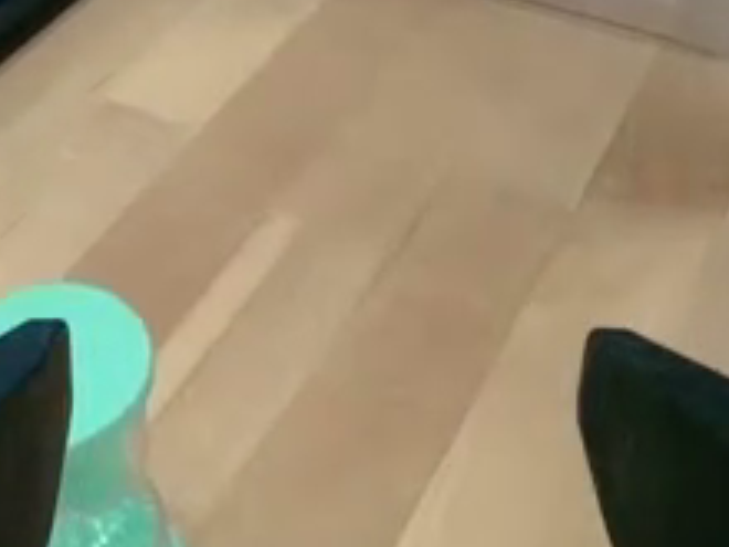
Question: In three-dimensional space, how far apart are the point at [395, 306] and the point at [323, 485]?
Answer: I'd say 7.2 cm.

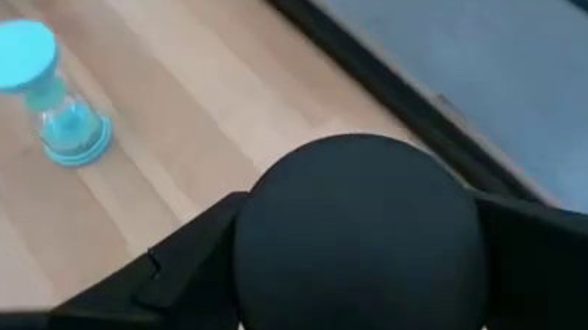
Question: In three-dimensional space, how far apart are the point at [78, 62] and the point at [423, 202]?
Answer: I'd say 34.5 cm.

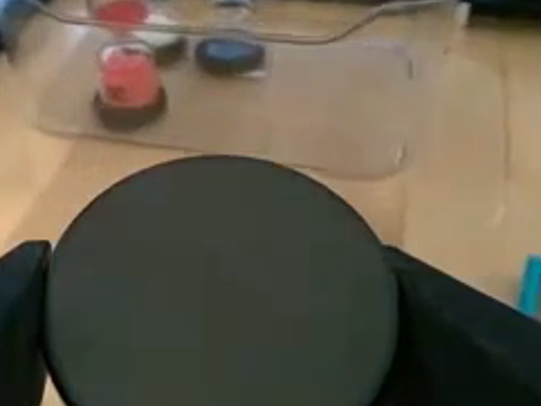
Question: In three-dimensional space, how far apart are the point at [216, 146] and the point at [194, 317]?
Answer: I'd say 32.0 cm.

